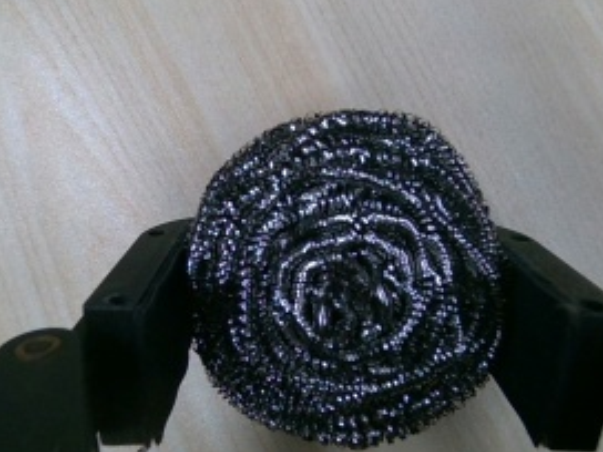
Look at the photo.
From where this photo was taken, how far away is the round steel-wool scourer? Use cm. Leave out the unit. 7.3
Can the hand, opened 2 centimetres, get around the round steel-wool scourer? Reply YES or NO. NO.
